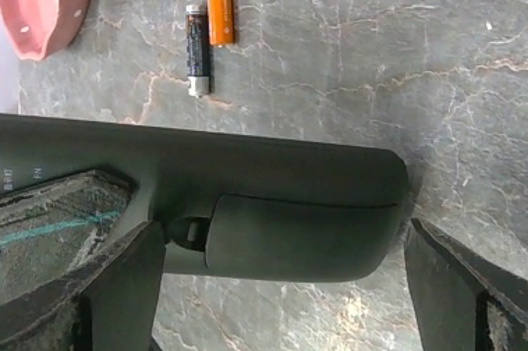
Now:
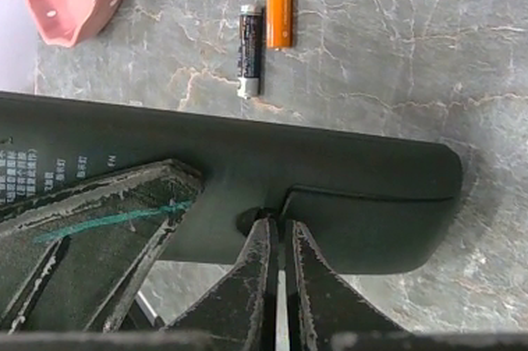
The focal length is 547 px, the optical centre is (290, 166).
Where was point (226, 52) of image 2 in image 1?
[179, 53]
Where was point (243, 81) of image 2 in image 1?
[192, 80]
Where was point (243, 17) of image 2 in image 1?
[188, 17]
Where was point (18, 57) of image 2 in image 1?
[3, 75]
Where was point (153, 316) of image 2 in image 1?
hidden
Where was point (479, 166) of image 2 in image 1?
[407, 145]
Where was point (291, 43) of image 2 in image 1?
[234, 39]
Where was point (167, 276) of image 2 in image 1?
hidden
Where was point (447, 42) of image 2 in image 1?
[369, 25]
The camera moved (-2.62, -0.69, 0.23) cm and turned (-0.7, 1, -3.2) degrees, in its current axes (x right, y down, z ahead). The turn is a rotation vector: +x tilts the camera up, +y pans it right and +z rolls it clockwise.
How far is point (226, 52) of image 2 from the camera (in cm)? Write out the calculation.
In image 1: (179, 53)
Lens distortion: small
Corrected for the turn = (179, 53) rotated by (0.7, -1, 3.2) degrees = (175, 39)
Parallax in x = 175 - 226 = -51 px
Pixels from centre = 175 - 290 = -115 px
Depth = (focal length · move right - pixels from centre · move ahead) / parallax = (547 · (-2.62) - (-115) · 0.23) / (-51) = (-1433.14 - (-26.45)) / (-51) = -1406.69 / (-51) = 27.6 cm
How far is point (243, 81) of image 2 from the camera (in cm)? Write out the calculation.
In image 1: (192, 80)
Lens distortion: small
Corrected for the turn = (192, 80) rotated by (0.7, -1, 3.2) degrees = (187, 67)
Parallax in x = 187 - 243 = -56 px
Pixels from centre = 187 - 290 = -103 px
Depth = (focal length · move right - pixels from centre · move ahead) / parallax = (547 · (-2.62) - (-103) · 0.23) / (-56) = (-1433.14 - (-23.69)) / (-56) = -1409.45 / (-56) = 25.2 cm
